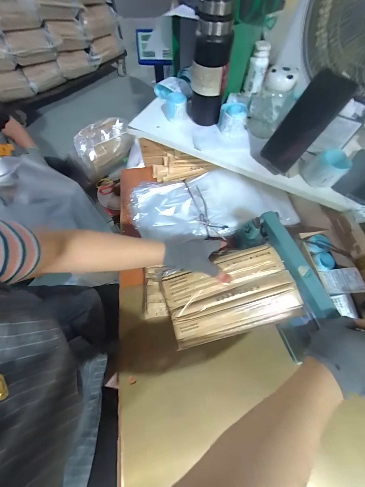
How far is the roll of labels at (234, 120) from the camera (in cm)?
47.9
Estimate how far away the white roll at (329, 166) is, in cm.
40.4
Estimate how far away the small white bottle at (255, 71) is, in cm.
52.2
